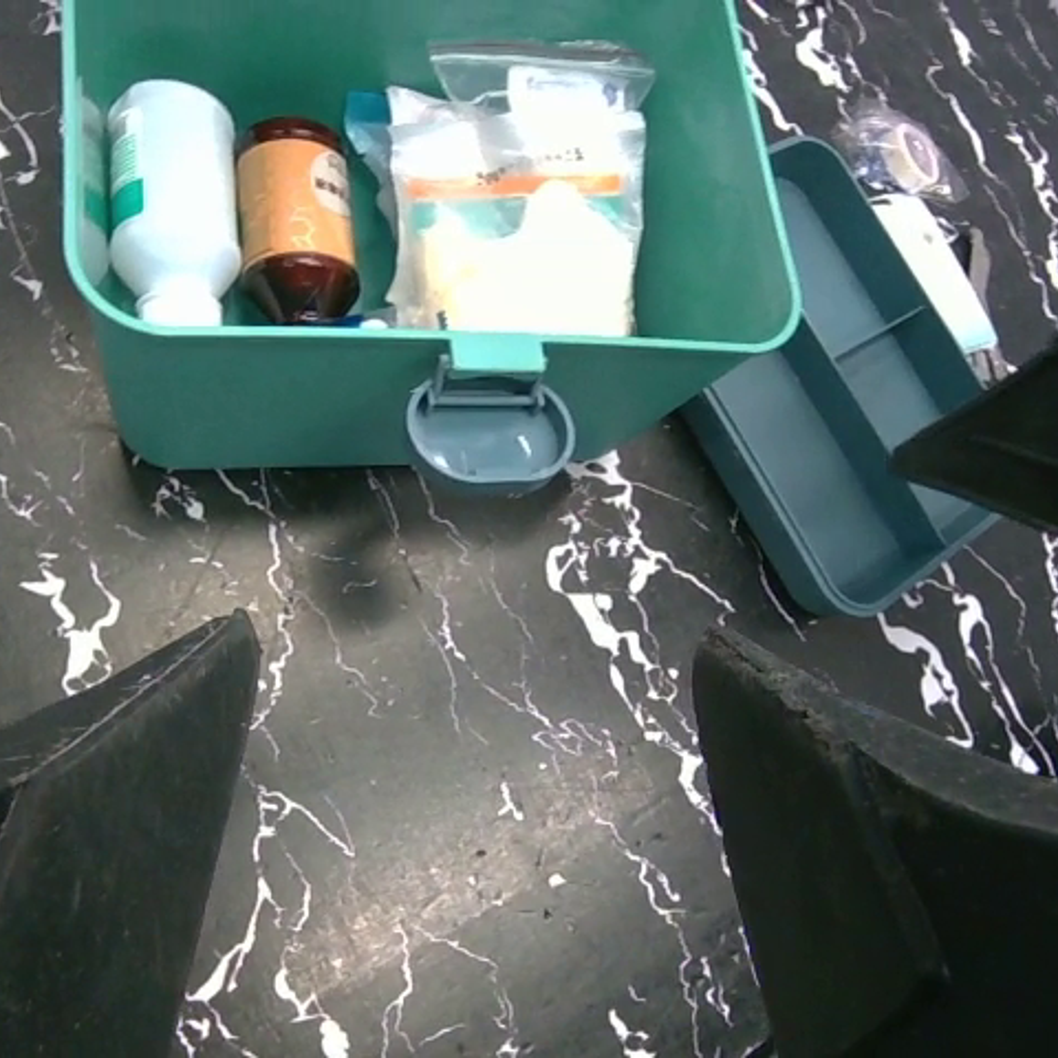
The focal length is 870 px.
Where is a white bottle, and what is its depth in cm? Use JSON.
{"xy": [166, 188], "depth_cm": 30.0}
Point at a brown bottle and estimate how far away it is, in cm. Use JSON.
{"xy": [298, 221], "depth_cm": 31.3}
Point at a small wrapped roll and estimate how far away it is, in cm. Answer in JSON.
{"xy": [904, 150], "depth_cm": 47.2}
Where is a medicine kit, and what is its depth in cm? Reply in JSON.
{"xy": [298, 408], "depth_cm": 26.7}
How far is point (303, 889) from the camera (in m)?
0.302
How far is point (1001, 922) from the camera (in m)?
0.061
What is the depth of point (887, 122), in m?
0.472
